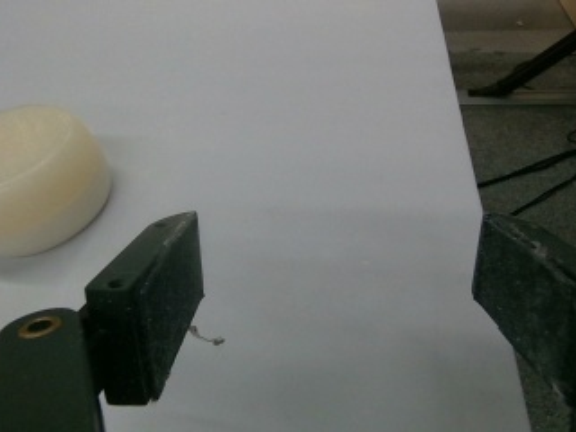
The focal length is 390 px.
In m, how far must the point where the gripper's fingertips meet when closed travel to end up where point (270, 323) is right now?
0.043

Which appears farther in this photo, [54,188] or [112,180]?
[112,180]

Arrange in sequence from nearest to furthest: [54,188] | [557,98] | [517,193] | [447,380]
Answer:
[447,380]
[54,188]
[517,193]
[557,98]

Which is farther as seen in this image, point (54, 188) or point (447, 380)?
point (54, 188)

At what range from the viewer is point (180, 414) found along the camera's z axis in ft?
0.392

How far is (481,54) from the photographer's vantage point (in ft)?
3.992

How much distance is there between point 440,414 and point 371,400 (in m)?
0.019

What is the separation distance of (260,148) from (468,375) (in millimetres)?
132

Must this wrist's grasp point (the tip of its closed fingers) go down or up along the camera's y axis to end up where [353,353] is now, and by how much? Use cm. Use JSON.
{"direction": "down", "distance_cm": 3.7}

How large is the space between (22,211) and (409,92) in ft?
0.610

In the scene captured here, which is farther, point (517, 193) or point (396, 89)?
point (517, 193)

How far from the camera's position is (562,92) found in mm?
1083

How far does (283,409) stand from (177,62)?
230 mm

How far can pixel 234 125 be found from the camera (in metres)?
0.210

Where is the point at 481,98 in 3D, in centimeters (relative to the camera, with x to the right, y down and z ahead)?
(58.9, -35.9, 115.7)

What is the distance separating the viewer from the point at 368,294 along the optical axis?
0.447 feet

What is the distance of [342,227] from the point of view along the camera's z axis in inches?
6.17

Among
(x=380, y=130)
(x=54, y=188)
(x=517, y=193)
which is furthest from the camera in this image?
(x=517, y=193)

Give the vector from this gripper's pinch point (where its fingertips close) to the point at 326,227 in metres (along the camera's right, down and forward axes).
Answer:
(0.001, -0.002, 0.046)

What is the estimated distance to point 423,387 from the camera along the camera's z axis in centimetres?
11.4

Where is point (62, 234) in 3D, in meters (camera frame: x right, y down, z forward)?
(-0.092, 0.008, 0.163)

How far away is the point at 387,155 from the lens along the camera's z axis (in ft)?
0.589

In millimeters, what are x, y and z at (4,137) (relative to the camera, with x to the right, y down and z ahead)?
(-115, -32, 164)

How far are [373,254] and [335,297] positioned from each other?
23mm

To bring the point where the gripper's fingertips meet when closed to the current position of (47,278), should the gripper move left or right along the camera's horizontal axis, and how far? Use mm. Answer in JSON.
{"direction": "left", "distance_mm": 109}

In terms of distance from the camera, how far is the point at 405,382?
11.6 cm

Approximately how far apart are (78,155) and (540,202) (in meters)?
1.004
